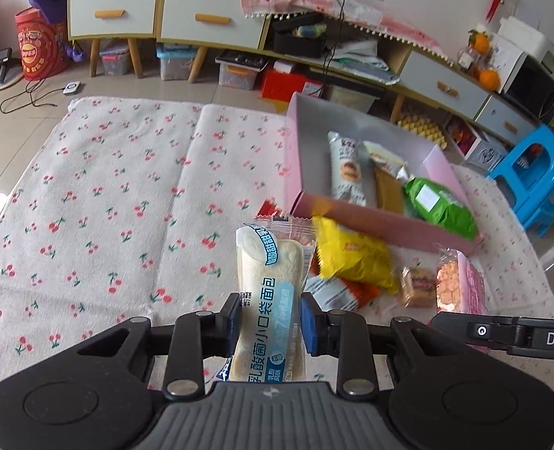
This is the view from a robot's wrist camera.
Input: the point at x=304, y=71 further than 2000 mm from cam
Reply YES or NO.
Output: NO.
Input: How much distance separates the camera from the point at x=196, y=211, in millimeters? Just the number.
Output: 277
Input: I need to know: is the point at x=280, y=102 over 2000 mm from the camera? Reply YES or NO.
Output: NO.
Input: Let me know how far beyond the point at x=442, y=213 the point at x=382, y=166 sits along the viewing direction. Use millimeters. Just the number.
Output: 74
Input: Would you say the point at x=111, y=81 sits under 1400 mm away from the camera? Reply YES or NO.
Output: YES.
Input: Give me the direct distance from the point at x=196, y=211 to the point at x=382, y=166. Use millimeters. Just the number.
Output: 247
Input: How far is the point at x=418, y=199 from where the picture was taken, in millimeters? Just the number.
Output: 349
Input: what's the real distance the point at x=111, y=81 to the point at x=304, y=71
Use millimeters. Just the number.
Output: 775
